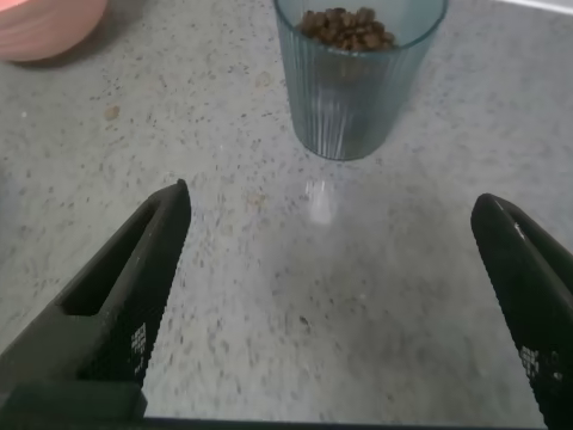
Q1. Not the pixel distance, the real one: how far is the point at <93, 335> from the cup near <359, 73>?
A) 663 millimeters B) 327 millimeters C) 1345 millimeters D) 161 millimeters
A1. D

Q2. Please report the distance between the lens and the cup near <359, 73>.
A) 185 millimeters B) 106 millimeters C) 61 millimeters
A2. A

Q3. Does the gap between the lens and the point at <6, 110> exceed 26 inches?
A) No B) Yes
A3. A

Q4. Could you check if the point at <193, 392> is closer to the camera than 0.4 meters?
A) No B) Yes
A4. B

